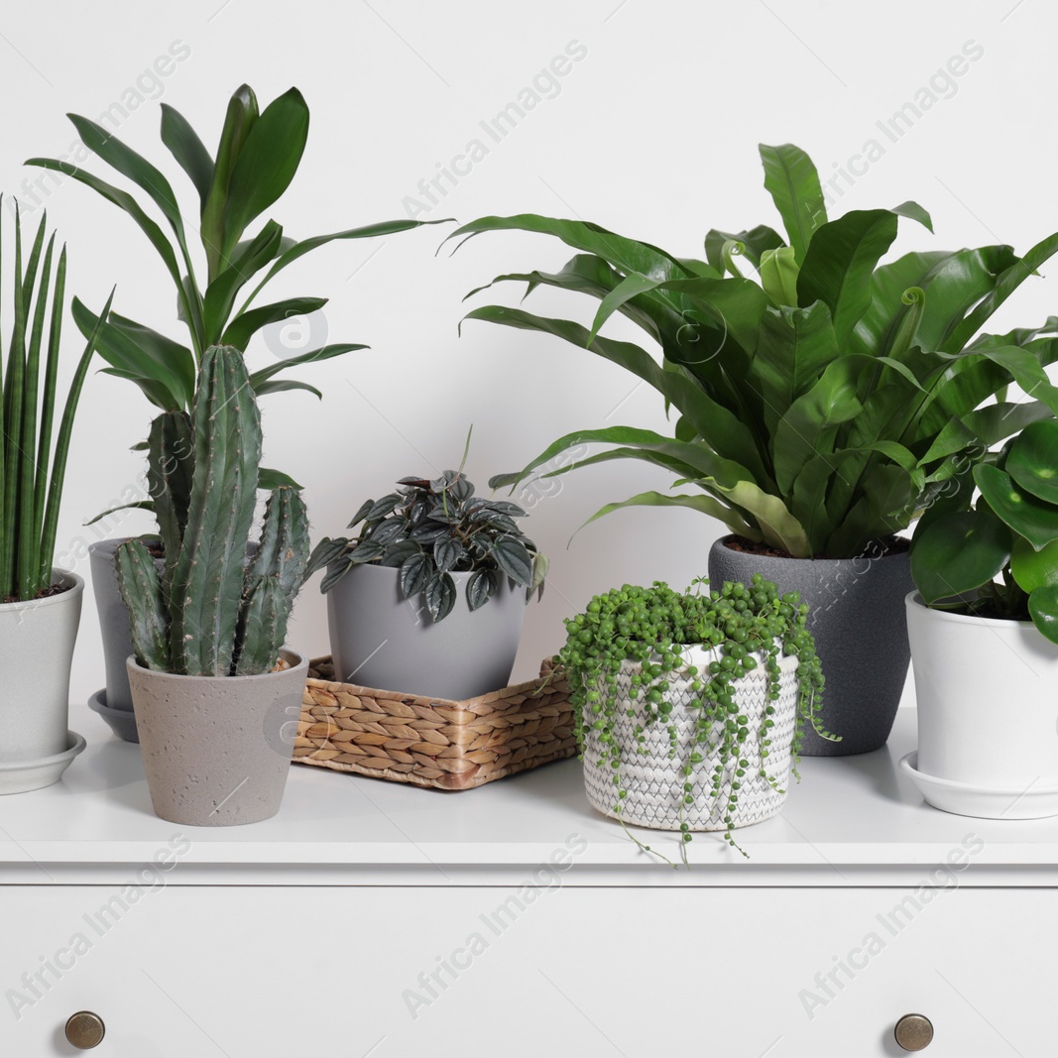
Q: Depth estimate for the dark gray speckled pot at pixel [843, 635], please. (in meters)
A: 1.408 meters.
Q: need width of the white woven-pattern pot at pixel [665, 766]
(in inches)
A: 5.7 inches.
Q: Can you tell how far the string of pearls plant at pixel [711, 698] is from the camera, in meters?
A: 1.245 meters.
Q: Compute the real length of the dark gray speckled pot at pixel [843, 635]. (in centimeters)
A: 14.5 centimeters.
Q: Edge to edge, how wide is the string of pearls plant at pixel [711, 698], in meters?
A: 0.176 meters.
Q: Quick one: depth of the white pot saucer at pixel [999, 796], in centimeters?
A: 129.5 centimeters.
